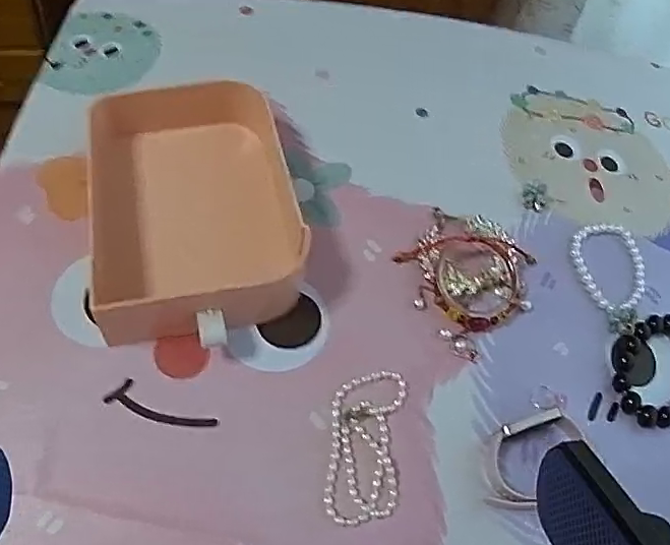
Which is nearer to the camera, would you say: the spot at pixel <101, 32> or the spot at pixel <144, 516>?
the spot at pixel <144, 516>
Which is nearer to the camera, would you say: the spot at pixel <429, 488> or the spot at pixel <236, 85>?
the spot at pixel <429, 488>
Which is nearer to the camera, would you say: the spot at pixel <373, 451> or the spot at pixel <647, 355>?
the spot at pixel <373, 451>
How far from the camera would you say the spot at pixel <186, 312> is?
35.8 cm
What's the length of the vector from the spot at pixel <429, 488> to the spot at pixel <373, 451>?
4.0 cm
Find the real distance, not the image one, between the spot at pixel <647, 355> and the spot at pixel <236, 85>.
36.0 cm
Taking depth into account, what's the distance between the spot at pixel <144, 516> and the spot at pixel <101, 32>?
43.2 cm
